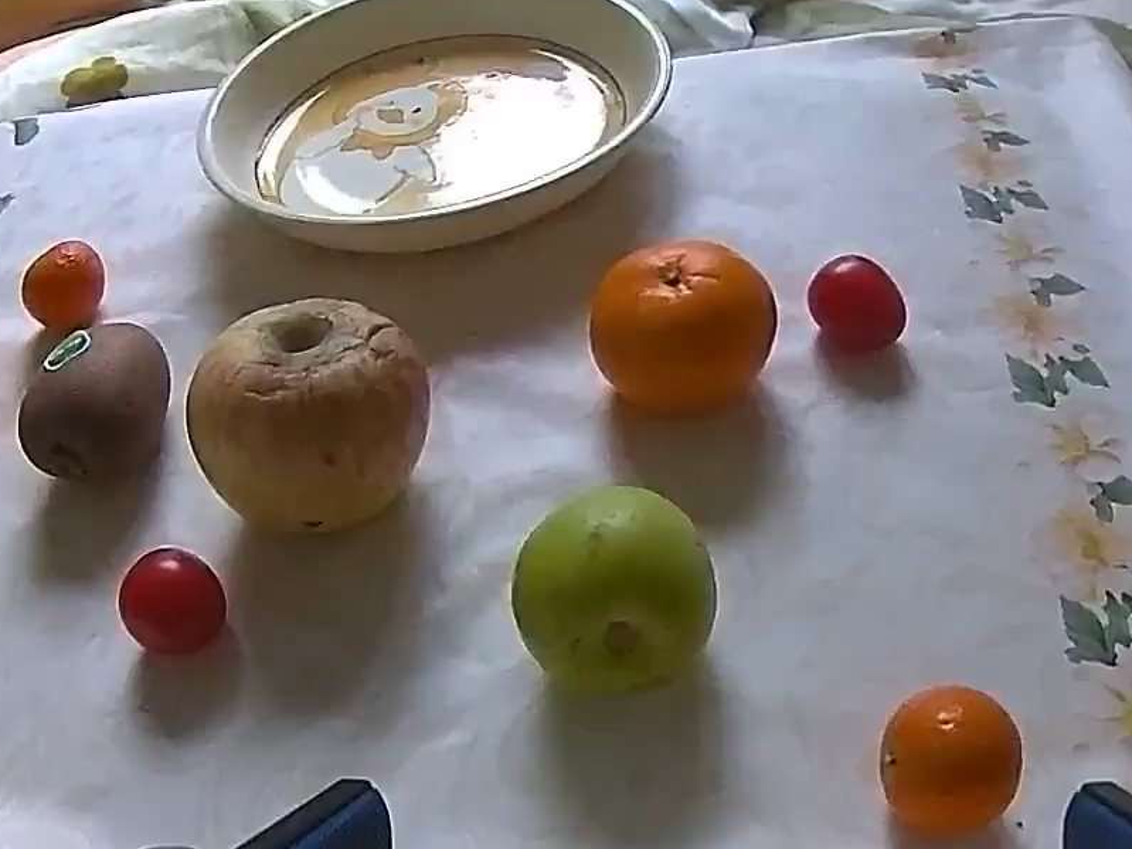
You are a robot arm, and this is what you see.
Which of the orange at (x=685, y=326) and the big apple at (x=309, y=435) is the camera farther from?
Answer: The orange
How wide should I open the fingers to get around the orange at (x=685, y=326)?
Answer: 5.7 cm
